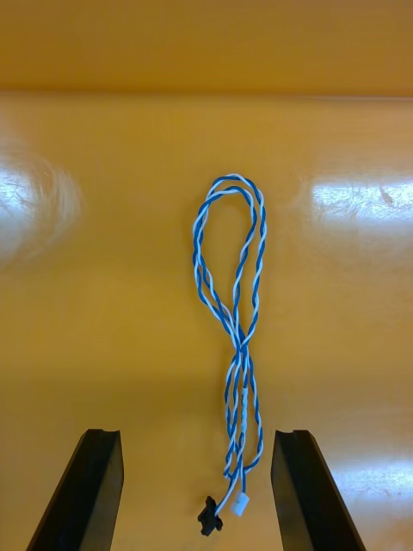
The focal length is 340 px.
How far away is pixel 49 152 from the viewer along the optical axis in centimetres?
13.2

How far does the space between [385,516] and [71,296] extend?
18.4 centimetres

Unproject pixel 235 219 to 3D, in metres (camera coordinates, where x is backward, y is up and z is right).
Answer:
(-0.140, 0.023, 0.015)

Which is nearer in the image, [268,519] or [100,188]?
[100,188]

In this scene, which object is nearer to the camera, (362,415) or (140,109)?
(140,109)

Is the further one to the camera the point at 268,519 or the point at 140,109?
the point at 268,519

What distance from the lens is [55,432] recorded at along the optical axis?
0.151 metres

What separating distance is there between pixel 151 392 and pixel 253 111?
0.125 m

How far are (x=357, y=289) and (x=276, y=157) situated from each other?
0.066 meters

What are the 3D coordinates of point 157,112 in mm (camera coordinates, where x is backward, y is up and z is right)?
(-132, 64, -16)

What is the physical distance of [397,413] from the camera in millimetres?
157

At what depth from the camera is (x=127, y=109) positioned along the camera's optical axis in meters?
0.131

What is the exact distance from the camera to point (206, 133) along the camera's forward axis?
0.440ft

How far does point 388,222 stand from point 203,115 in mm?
89

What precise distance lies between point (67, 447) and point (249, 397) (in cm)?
8.5

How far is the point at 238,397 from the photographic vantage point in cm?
15.1

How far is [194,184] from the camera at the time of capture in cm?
13.7

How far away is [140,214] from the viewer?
0.138 metres

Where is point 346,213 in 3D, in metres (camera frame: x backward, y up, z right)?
(-0.142, 0.026, 0.062)

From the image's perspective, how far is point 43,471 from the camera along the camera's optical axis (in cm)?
15.3

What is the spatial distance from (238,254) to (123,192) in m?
0.053
